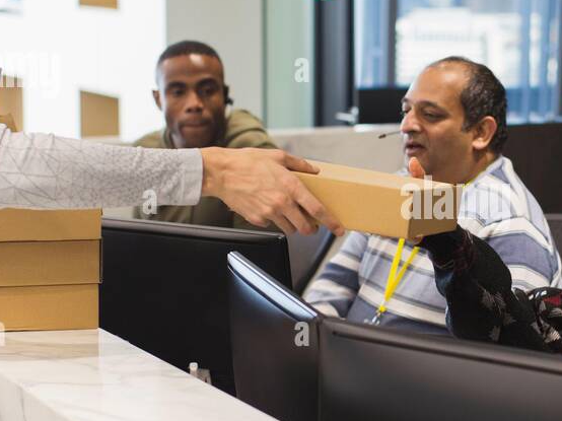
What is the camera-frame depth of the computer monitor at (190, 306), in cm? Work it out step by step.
Edges: (99, 287), (292, 287)
True size across the view ≈ 31.6 cm
Size in pixels = 292 − 99 = 193 px
Focal length ≈ 1310 px
Depth = focal length × true size / size in pixels = 1310 × 31.6 / 193 = 214.5 cm
